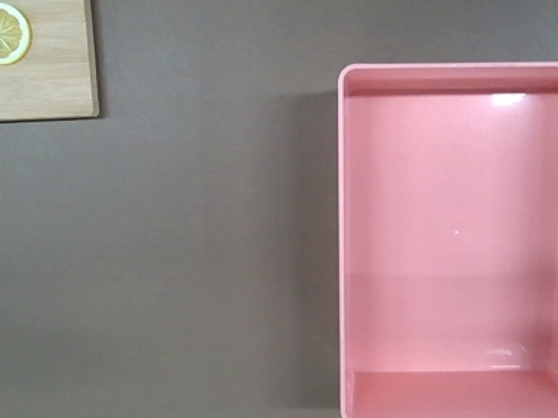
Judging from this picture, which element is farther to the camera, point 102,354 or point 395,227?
point 102,354

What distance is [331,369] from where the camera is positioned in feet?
1.97

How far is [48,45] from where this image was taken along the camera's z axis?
0.58 metres

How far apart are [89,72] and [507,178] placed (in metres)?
0.43

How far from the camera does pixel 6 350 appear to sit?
0.63 m

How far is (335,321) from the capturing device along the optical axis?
595mm

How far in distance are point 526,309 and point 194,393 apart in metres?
0.37

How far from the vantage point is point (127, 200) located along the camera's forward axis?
59.9 centimetres

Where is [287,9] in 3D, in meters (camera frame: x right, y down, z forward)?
(0.009, -0.196, 0.563)

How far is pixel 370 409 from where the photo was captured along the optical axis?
1.719 feet

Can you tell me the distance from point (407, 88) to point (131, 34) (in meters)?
0.28

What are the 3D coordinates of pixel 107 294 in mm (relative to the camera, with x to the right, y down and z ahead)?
(-182, 92, 612)

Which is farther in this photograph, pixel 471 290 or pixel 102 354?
pixel 102 354

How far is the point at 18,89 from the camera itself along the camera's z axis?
58.5 cm

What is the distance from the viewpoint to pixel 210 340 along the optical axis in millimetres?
608

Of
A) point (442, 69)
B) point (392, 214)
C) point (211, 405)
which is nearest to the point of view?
point (442, 69)

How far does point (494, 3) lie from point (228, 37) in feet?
0.87

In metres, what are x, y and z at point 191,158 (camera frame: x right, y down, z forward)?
(-0.088, -0.052, 0.588)

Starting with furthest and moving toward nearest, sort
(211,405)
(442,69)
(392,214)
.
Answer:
1. (211,405)
2. (392,214)
3. (442,69)

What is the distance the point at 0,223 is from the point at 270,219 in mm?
284

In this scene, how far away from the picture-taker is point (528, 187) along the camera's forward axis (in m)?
0.56

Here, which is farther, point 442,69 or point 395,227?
point 395,227

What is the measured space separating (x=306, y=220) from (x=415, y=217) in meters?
0.11
